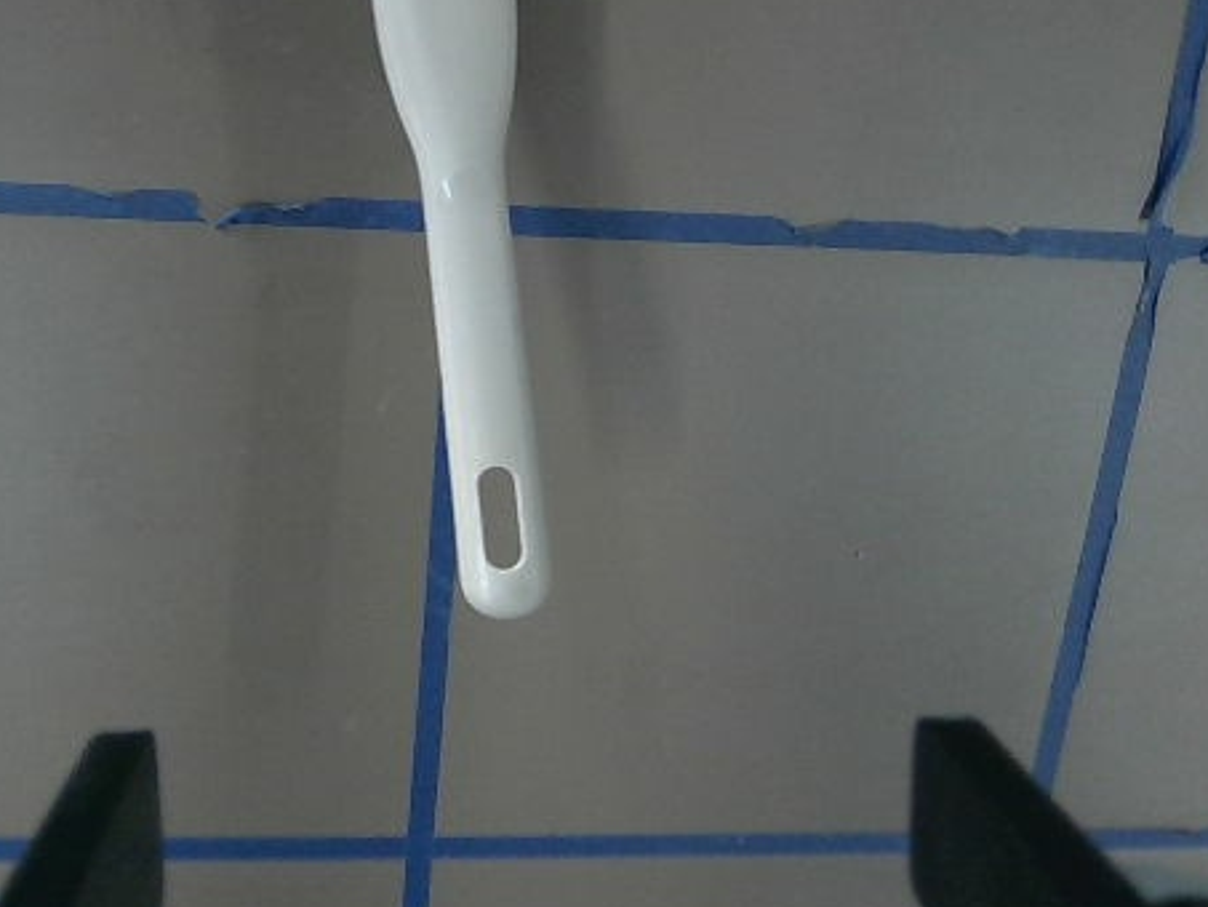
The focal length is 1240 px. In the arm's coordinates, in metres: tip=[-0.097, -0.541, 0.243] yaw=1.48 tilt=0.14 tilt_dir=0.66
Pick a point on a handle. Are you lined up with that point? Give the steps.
Handle: at (476, 305)
Spot straight below the gripper: (407, 332)
Gap right in the picture: about 0.014 m
Gap up in the picture: about 0.022 m
Picture right, in the arm's axes = (cos(yaw), sin(yaw)) = (cos(1.48), sin(1.48)) = (0.091, 0.996)
Picture up, in the arm's axes = (-sin(yaw), cos(yaw)) = (-0.996, 0.091)
Move = gap right * picture right + gap up * picture up = 0.014 * (0.091, 0.996) + 0.022 * (-0.996, 0.091) = (-0.021, 0.016) m
Goal = tip + move = (-0.097, -0.541) + (-0.021, 0.016) = (-0.118, -0.525) m
Length of the move = sqrt((-0.021)^2 + 0.016^2) = 0.026 m
Lined up (within 0.02 m)? 0.026 >= 0.02, so no
